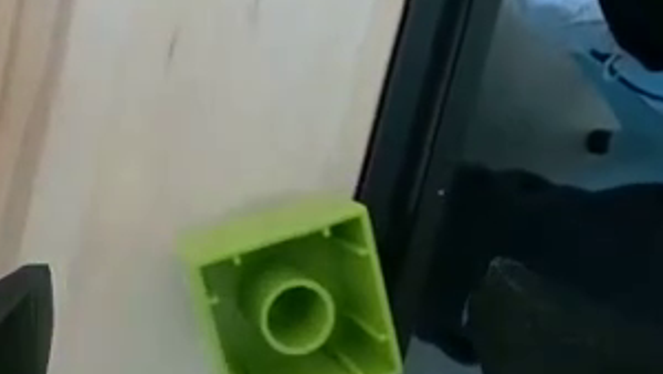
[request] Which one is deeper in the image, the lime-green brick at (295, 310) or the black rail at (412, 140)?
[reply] The black rail
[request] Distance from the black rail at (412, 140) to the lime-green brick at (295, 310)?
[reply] Approx. 0.046m
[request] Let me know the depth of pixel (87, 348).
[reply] Approx. 0.135m
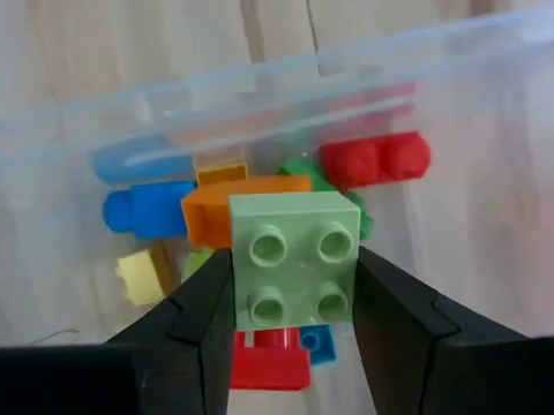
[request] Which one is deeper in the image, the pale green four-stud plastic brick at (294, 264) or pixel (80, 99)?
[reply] Pixel (80, 99)
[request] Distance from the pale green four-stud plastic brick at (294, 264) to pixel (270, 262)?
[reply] Approx. 0.007m
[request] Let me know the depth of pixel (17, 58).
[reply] Approx. 0.237m
